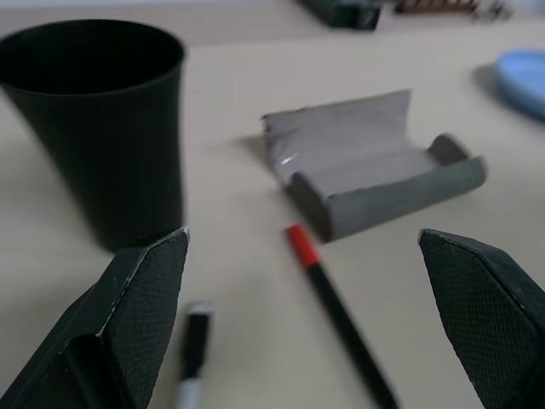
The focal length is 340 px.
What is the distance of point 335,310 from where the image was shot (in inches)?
7.32

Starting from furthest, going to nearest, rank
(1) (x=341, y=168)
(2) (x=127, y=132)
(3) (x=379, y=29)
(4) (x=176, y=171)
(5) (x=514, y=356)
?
(3) (x=379, y=29) > (1) (x=341, y=168) > (4) (x=176, y=171) > (2) (x=127, y=132) > (5) (x=514, y=356)

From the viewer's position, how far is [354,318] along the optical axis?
0.188 metres

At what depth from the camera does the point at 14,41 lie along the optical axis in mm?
143

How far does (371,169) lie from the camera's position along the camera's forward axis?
27.6 centimetres

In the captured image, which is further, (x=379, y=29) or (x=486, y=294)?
(x=379, y=29)

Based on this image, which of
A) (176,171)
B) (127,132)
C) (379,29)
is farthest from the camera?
(379,29)

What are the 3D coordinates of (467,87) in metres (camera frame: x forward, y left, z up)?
(0.403, -0.236, 0.146)

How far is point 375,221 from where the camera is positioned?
0.235 metres

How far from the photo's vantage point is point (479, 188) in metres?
0.279

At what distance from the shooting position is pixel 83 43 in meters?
0.168

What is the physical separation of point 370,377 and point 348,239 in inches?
3.55

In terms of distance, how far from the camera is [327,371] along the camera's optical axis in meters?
0.166

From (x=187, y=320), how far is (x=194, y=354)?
19mm

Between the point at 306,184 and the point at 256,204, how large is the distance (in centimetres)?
3.9

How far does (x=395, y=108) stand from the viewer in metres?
0.318

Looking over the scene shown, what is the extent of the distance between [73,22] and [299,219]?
0.170m

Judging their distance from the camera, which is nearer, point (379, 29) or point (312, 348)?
point (312, 348)

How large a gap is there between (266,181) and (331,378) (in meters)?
0.144

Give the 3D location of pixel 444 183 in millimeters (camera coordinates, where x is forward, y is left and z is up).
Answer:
(258, -133, 18)

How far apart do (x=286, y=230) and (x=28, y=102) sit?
0.155 meters

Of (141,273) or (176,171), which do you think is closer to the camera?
(141,273)

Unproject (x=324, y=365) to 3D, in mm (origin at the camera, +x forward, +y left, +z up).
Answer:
(168, -26, -81)
